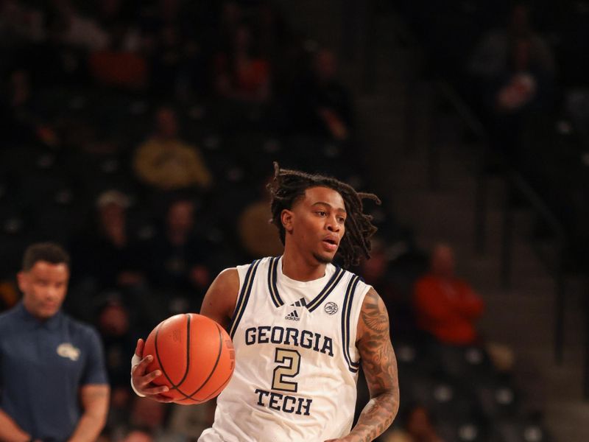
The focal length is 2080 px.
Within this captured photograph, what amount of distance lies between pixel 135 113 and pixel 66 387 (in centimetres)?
848

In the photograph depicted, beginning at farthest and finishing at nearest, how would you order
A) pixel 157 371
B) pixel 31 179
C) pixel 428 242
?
pixel 428 242
pixel 31 179
pixel 157 371

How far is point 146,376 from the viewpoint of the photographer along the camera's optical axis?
758 centimetres

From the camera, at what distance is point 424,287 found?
54.1 ft

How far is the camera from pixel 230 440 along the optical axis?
7.80 m

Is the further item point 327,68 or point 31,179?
point 327,68

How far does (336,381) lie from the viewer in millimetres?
7975

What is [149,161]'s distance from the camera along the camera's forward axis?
1708 centimetres

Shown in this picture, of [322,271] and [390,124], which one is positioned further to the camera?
[390,124]

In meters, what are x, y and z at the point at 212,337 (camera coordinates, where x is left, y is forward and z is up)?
(0.30, 7.70, -0.43)

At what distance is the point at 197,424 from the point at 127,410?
1.73 feet

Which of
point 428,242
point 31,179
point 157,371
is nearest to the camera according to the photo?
point 157,371

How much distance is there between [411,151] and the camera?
20530 mm

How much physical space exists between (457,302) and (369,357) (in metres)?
8.48

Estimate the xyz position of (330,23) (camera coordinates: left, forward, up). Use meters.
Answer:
(-0.40, 23.04, 2.19)

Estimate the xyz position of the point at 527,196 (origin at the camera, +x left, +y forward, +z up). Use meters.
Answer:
(-2.06, 18.41, 0.22)

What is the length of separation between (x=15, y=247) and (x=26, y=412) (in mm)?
5029

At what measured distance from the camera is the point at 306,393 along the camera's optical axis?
7.83 m

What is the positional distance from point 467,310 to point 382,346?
8543mm

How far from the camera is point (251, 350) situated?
7982mm

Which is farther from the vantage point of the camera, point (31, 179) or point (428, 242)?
point (428, 242)

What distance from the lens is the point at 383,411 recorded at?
792 cm

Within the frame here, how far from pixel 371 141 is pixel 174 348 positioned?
13.3 m
